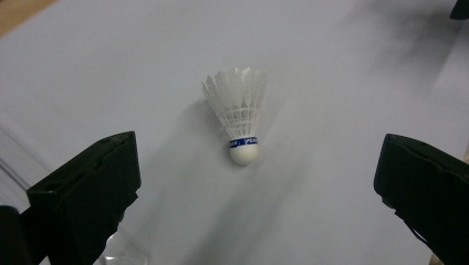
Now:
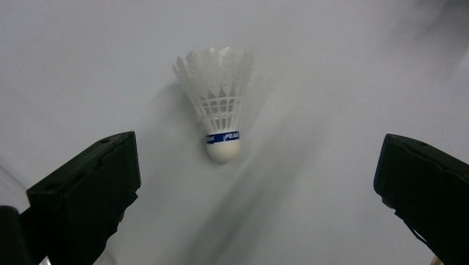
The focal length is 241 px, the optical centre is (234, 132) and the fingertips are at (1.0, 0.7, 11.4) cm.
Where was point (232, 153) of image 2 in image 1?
[251, 156]
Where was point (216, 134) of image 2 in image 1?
[238, 139]
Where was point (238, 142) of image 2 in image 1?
[256, 147]
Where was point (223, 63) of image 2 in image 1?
[245, 80]
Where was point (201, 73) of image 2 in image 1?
[228, 88]
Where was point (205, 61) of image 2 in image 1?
[230, 78]
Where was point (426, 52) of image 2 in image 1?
[406, 73]
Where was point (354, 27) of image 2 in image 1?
[346, 55]
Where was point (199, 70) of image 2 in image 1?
[226, 85]
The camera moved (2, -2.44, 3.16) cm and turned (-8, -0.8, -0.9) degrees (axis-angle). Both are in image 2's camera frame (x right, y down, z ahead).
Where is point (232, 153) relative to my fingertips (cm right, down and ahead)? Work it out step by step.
Same point in image 1: (251, 156)
Lens distortion: small
With the camera's turn undone = (251, 156) rotated by (8, 0.8, 0.9) degrees = (254, 123)
Shift in y = 123 - 153 = -30 px
Pixels from centre = 123 - 132 = -9 px
Depth = (focal length · move down - pixels from centre · move ahead) / shift = (241 · (-2.44) - (-9) · 3.16) / (-30) = (-588.04 - (-28.44)) / (-30) = -559.6 / (-30) = 18.7 cm
Right of the camera = (x - centre x) · depth / focal length = (232 - 234) · 18.7 / 241 = -0.2 cm
Down from the camera = (y - centre y) · depth / focal length = (153 - 132) · 18.7 / 241 = 1.6 cm
From the fingertips = (right, down, depth) - fingertips = (-0.2, 1.6, 18.7) - (1.0, 0.7, 11.4) = (-1.2, 0.9, 7.3) cm
Would closing now pinch that exact spot? no
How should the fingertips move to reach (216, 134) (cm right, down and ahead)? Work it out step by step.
Same point in image 1: (238, 139)
Lens distortion: small
With the camera's turn undone = (238, 139) rotated by (8, 0.8, 0.9) degrees = (242, 105)
Shift in y = 105 - 134 = -29 px
Pixels from centre = 105 - 132 = -27 px
Depth = (focal length · move down - pixels from centre · move ahead) / shift = (241 · (-2.44) - (-27) · 3.16) / (-29) = (-588.04 - (-85.32)) / (-29) = -502.72 / (-29) = 17.3 cm
Right of the camera = (x - centre x) · depth / focal length = (216 - 234) · 17.3 / 241 = -1.3 cm
Down from the camera = (y - centre y) · depth / focal length = (134 - 132) · 17.3 / 241 = 0.1 cm
From the fingertips = (right, down, depth) - fingertips = (-1.3, 0.1, 17.3) - (1.0, 0.7, 11.4) = (-2.3, -0.6, 5.9) cm
Would closing now pinch that exact spot? no
